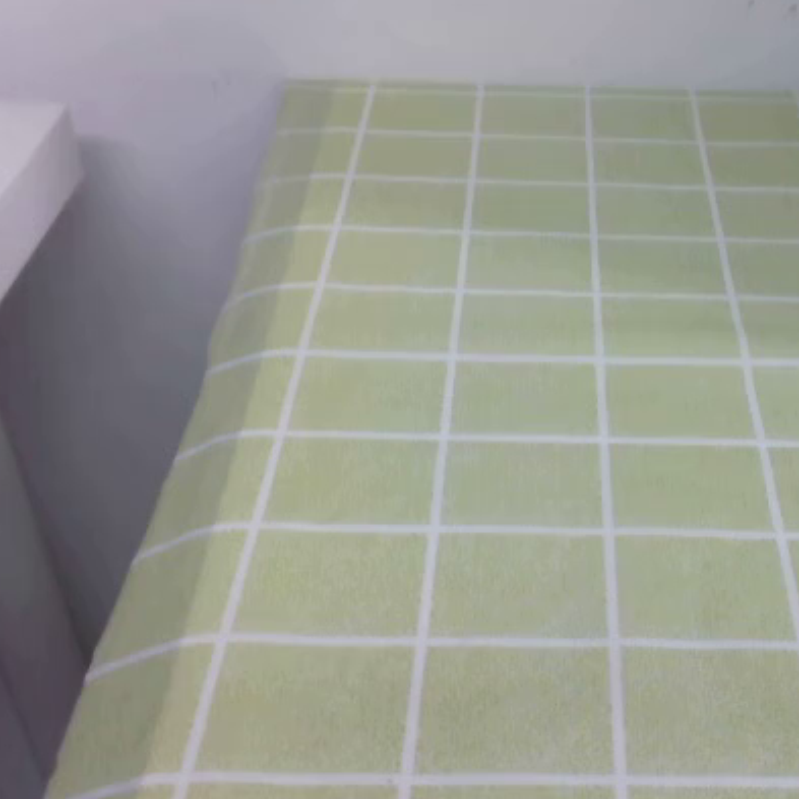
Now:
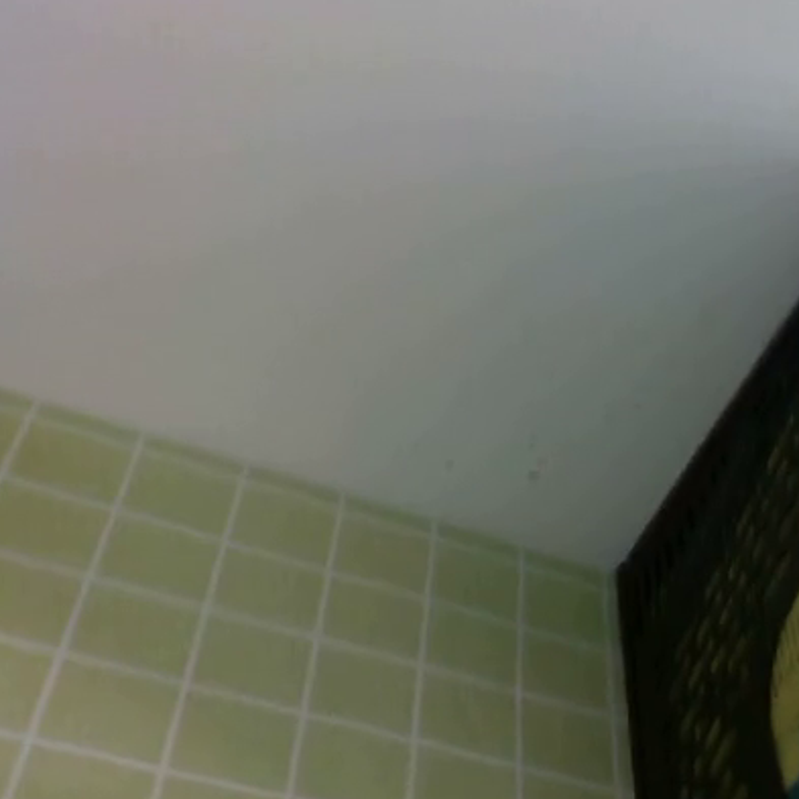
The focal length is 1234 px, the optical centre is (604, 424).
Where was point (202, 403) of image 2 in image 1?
[525, 23]
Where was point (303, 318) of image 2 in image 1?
out of view
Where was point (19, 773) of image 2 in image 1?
[460, 314]
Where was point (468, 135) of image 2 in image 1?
out of view
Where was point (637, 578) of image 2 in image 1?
out of view
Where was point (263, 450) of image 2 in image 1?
[598, 61]
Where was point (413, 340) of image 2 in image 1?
out of view
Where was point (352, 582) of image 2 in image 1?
[729, 145]
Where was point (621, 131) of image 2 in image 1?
out of view
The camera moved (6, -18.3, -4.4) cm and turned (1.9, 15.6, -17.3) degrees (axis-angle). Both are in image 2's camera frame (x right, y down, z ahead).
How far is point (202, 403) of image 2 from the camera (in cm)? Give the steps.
Same point in image 1: (525, 23)
Lens distortion: small
Without the rotation = (525, 23) rotated by (-1.9, -15.6, 17.3) degrees = (306, -5)
Disparity in y = -5 − 403 = -408 px
Pixels from centre = -5 − 424 = -429 px
Depth = (focal length × move down − pixels from centre × move ahead) ÷ disparity = (1234 × (-18.3) − (-429) × (-4.4)) ÷ (-408) = (-22582.2 − 1887.6) ÷ (-408) = -24469.8 ÷ (-408) = 60.0 cm
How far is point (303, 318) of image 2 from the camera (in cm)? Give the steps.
Same point in image 1: out of view, so can't triangulate
Estimated depth ≈ 57.7 cm
